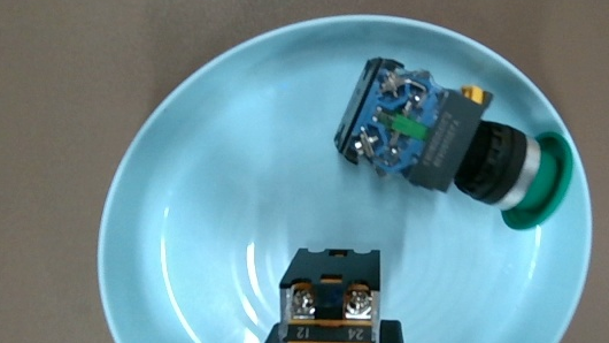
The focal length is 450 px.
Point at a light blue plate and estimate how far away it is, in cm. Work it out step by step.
Position in the image: (231, 180)
Opposite edges: (105, 212), (589, 198)
Apparent span = √((589 - 105)² + (212 - 198)²) = 484 px
True span ≈ 17.4 cm
Distance from the camera = focal length · true span / apparent span = 450 · 17.4 / 484 = 16.2 cm
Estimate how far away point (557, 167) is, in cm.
15.4
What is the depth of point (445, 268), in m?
0.192
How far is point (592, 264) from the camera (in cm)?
20.4
